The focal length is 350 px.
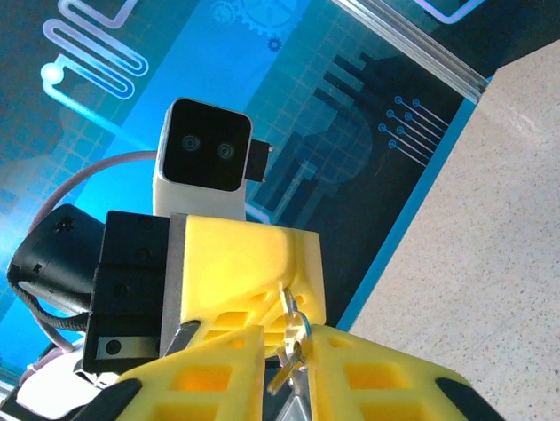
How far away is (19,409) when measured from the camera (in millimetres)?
366

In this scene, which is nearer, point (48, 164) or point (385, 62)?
point (48, 164)

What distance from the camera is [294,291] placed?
3.91 inches

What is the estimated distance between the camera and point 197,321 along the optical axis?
10.1 centimetres

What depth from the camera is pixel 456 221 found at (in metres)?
0.57

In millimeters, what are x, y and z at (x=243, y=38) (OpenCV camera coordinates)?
(-76, -361, 729)

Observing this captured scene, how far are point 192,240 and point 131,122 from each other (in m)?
0.68

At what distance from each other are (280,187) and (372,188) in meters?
0.21

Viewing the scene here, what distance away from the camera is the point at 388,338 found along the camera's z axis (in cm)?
56.6

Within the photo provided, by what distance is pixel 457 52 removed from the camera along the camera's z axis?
2.467ft

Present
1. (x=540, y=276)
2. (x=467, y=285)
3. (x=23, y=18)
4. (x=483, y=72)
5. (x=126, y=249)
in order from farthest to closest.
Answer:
(x=483, y=72)
(x=23, y=18)
(x=467, y=285)
(x=540, y=276)
(x=126, y=249)

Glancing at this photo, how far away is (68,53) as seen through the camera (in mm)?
675

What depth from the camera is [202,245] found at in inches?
4.11

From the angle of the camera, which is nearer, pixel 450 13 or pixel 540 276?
pixel 540 276

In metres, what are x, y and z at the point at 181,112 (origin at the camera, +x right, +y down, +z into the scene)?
(-0.047, -0.047, 0.166)

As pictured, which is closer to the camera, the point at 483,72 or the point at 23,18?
the point at 23,18

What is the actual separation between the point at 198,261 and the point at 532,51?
2.620 ft

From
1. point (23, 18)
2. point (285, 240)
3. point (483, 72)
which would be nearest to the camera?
point (285, 240)

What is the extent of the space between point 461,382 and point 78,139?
0.77 meters

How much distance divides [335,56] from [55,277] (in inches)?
28.39

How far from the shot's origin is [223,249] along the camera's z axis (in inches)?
4.02

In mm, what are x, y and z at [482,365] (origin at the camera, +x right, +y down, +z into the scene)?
(230, 176, 389)

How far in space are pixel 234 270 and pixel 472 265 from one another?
0.49 metres
